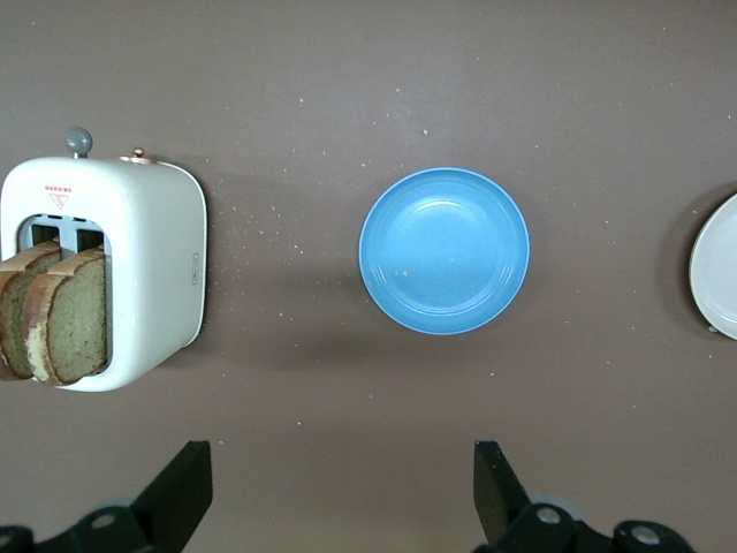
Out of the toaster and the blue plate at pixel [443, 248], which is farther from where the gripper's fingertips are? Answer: blue plate
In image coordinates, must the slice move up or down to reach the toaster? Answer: up
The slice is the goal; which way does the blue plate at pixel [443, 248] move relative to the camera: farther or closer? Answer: closer
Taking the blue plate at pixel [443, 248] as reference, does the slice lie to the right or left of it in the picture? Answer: left
